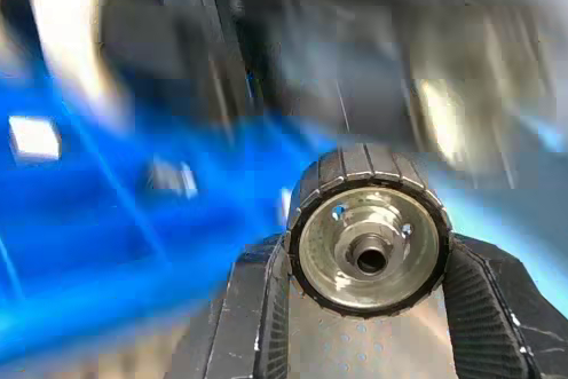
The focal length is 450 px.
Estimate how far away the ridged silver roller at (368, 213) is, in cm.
9.8
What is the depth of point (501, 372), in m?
0.064
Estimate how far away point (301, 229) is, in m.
0.092
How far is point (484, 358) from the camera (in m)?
0.070
